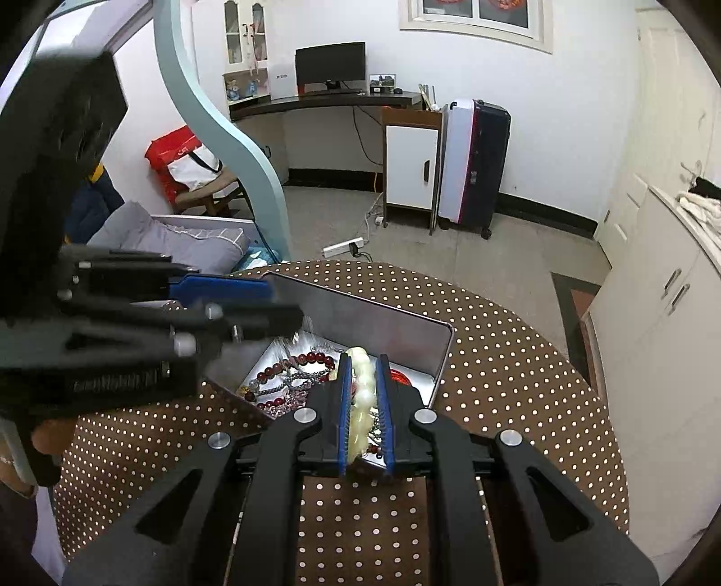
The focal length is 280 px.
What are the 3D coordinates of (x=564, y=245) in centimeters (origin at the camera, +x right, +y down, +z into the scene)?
(140.5, -33.6, 151.5)

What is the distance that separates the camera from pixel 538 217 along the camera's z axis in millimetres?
1742

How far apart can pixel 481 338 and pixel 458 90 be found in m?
1.865

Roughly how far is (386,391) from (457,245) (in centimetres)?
153.3

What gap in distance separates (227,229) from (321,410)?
0.748 m

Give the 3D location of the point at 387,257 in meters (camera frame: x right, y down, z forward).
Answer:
(0.141, -0.192, 1.426)

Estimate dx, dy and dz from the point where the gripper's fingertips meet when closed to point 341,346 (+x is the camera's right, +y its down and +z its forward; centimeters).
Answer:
(-1.6, 0.6, 10.0)

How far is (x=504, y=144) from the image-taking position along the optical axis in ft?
3.659

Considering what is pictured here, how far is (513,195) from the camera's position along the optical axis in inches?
69.01

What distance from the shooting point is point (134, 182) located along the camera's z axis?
3.539ft

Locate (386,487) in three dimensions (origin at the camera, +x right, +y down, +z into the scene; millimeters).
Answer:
(17, 125, 149)

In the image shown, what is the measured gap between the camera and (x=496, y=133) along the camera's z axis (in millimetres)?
1089

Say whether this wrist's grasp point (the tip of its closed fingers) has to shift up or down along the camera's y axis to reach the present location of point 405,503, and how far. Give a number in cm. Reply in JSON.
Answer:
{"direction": "down", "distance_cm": 9.7}

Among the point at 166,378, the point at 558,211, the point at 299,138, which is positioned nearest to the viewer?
the point at 166,378

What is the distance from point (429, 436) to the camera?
0.068 m

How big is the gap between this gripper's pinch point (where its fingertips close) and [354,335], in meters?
0.082

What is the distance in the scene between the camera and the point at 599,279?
126.7 cm

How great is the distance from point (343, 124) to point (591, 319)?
2.011 metres

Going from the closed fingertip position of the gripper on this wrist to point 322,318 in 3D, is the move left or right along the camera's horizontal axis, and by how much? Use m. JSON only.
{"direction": "left", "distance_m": 0.029}

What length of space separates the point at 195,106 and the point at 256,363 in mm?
702

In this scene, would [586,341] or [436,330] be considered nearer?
[436,330]

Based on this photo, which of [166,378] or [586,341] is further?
[586,341]

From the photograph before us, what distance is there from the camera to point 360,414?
0.350 ft

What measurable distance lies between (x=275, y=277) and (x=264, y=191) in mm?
543

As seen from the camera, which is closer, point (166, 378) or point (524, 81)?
point (166, 378)

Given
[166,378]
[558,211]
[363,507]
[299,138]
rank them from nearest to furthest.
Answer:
[166,378]
[363,507]
[558,211]
[299,138]

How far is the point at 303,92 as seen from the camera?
161.9 centimetres
